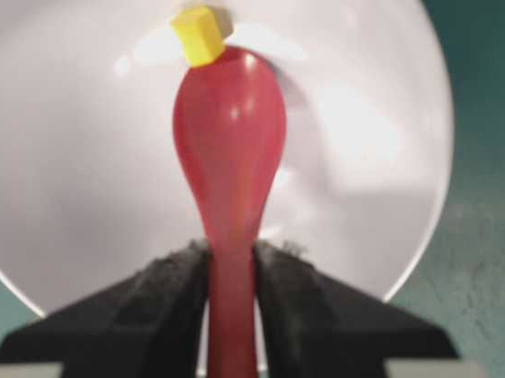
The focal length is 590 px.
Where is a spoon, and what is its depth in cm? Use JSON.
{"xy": [230, 154], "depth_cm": 17.8}
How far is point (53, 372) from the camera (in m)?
0.076
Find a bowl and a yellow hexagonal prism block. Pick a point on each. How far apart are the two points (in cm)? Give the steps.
Bowl: at (63, 183), depth ≈ 22.0 cm
Yellow hexagonal prism block: at (199, 35), depth ≈ 18.7 cm
Gap in the image plane ≈ 6.9 cm
Depth gap = 22.0 - 18.7 = 3.3 cm
Straight-line distance = √(gap in the image plane² + depth gap²) = √(6.9² + 3.3²) = 7.6 cm
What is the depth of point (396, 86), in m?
0.176
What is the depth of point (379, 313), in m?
0.094
